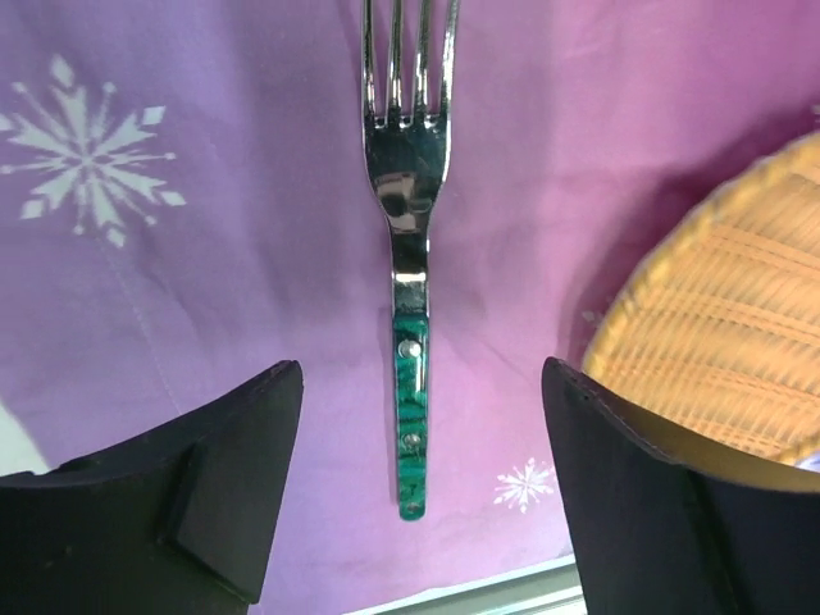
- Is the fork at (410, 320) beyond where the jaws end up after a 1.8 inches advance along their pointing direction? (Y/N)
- N
